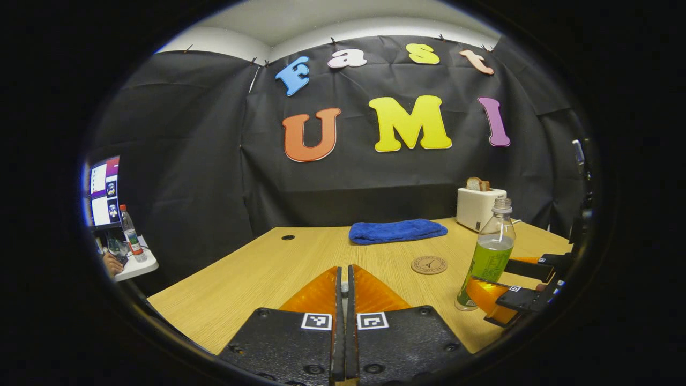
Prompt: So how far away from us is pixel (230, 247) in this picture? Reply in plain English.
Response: It's roughly 70 cm from the lens.

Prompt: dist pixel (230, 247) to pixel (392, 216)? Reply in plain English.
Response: Approximately 79 cm.

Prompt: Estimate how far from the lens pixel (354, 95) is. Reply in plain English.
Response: 67 cm, roughly.

